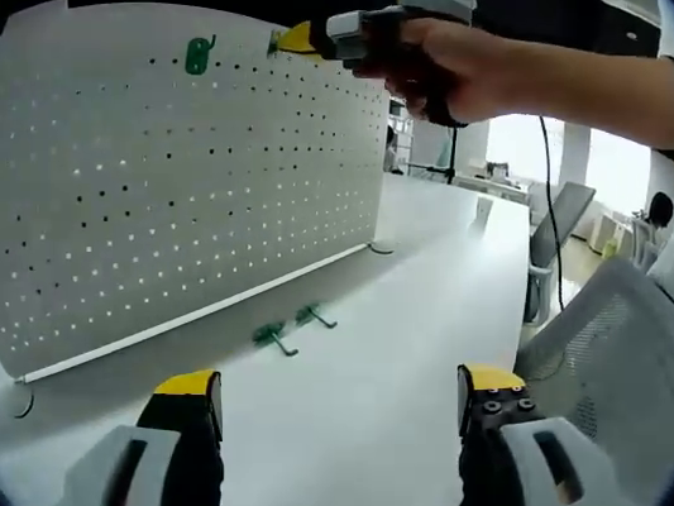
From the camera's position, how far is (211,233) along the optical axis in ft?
0.977

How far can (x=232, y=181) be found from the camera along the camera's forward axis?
0.970 feet

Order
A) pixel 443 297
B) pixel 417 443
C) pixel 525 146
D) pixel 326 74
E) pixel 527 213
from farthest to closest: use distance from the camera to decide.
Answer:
1. pixel 525 146
2. pixel 527 213
3. pixel 443 297
4. pixel 326 74
5. pixel 417 443

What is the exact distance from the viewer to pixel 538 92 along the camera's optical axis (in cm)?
11.9

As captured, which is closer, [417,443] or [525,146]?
[417,443]

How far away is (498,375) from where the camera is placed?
86 mm

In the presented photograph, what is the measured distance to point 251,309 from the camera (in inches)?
13.70

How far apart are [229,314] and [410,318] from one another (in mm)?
248

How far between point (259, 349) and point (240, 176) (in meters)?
0.206

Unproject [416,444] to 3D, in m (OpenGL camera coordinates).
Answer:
(0.069, -0.167, -0.181)

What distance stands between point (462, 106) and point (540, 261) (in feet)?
3.005

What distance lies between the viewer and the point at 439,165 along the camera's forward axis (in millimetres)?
2053

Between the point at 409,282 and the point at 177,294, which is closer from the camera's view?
the point at 177,294

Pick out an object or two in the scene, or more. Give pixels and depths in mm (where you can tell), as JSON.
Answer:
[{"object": "white table", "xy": [372, 381], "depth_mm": 253}, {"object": "mesh office chair", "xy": [612, 318]}, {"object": "white perforated mounting plate", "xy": [170, 190], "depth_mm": 238}]

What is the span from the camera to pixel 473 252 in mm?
617

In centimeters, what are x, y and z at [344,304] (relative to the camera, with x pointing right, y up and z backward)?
(1.1, -7.4, -38.2)

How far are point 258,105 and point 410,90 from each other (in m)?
0.185

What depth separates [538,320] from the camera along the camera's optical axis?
78.0 centimetres
